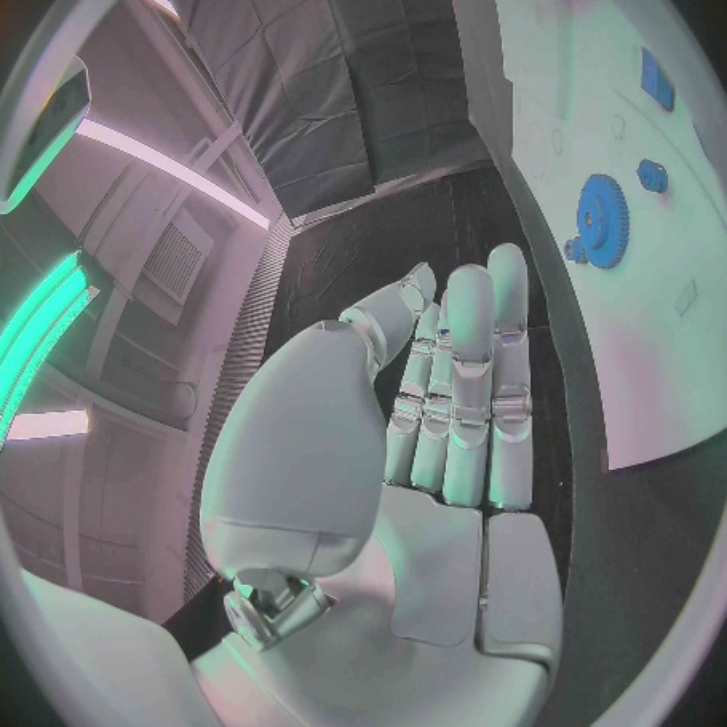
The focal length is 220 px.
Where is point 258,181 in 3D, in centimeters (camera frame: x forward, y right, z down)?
(223.2, -136.1, -185.9)

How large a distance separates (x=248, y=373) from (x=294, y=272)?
1.872ft

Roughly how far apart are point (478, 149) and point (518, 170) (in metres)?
0.92

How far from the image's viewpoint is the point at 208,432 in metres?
1.15

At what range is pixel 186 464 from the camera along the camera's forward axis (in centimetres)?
115.2

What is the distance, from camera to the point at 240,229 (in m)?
2.06

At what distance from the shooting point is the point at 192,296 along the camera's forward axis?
1611 mm

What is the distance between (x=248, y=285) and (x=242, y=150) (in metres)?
1.82

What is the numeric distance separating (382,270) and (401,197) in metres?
0.43

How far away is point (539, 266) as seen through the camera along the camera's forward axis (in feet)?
0.74

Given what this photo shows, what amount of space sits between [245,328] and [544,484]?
166.6cm

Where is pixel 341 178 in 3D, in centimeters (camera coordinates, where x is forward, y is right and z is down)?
(110.3, -13.6, -87.3)

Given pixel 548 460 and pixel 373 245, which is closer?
pixel 548 460

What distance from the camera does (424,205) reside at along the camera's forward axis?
3.120 feet

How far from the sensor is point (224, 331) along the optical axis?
1454 mm

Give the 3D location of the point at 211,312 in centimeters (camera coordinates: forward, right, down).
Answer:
(158.9, -130.2, -34.6)

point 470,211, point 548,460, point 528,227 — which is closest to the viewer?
point 528,227

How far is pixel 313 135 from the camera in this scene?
2.906ft

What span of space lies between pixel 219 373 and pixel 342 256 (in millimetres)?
1032

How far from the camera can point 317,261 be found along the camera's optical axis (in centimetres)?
121.1

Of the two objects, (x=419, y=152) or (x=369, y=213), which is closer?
(x=419, y=152)

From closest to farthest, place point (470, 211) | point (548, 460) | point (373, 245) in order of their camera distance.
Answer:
point (548, 460)
point (470, 211)
point (373, 245)
